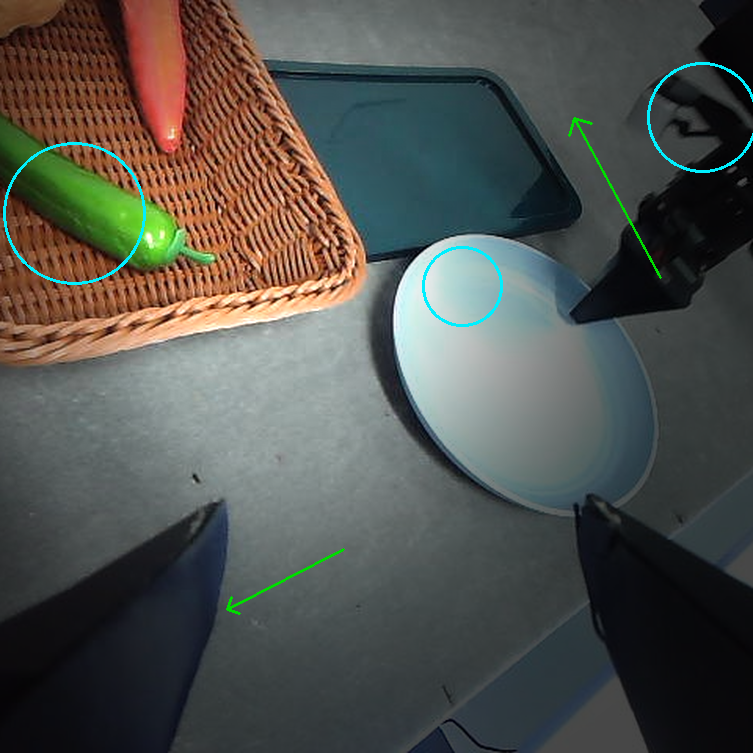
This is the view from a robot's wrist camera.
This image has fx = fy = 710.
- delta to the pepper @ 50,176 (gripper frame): 16.2 cm left, 4.3 cm up, 22.5 cm forward
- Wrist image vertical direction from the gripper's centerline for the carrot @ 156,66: up
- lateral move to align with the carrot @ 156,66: 13.7 cm left
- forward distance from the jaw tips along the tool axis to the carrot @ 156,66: 31.3 cm
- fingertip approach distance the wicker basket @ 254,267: 27.2 cm
